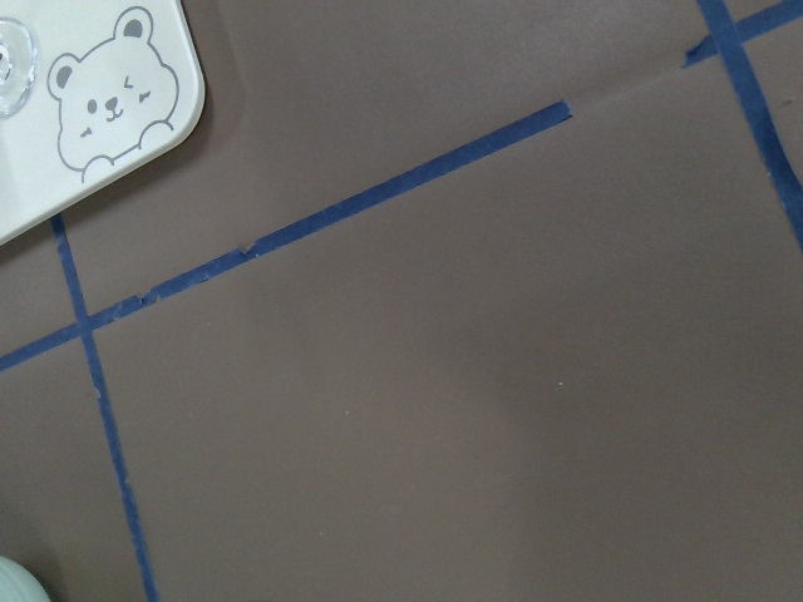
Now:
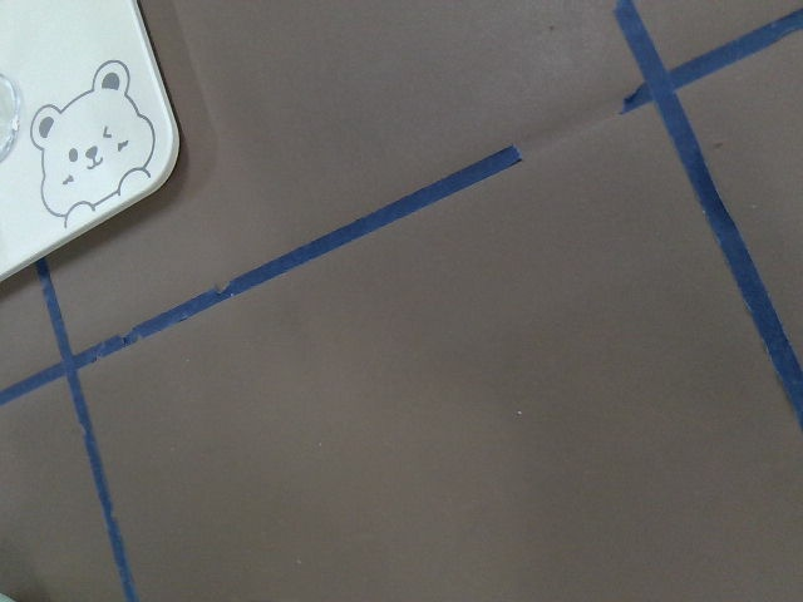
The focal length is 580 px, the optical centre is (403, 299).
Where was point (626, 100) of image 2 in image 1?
[689, 54]
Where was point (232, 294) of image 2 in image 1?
[257, 254]
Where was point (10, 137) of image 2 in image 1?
[26, 88]
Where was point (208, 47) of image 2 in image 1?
out of view
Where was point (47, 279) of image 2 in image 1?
[62, 236]
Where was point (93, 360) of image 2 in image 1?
[109, 321]
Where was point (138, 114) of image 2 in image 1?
[162, 64]
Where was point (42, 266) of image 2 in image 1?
[57, 222]
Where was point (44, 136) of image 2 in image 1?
[62, 86]
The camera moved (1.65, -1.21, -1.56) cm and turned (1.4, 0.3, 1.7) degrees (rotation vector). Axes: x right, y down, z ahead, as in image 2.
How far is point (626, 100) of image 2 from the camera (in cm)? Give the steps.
Match in image 1: (689, 54)
Lens distortion: small
With the camera's turn undone = (689, 54) rotated by (-1.4, -0.3, -1.7) degrees = (675, 63)
Disparity in x = 675 - 626 = 49 px
Pixels from centre = 675 - 403 = 272 px
Depth = (focal length · move right - pixels from centre · move ahead) / disparity = (580 · 1.65 - 272 · (-1.56)) / 49 = (957 - (-424.32)) / 49 = 1381.32 / 49 = 28.2 cm
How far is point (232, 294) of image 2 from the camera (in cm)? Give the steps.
Match in image 1: (257, 254)
Lens distortion: small
With the camera's turn undone = (257, 254) rotated by (-1.4, -0.3, -1.7) degrees = (253, 273)
Disparity in x = 253 - 232 = 21 px
Pixels from centre = 253 - 403 = -150 px
Depth = (focal length · move right - pixels from centre · move ahead) / disparity = (580 · 1.65 - (-150) · (-1.56)) / 21 = (957 - 234) / 21 = 723 / 21 = 34.4 cm
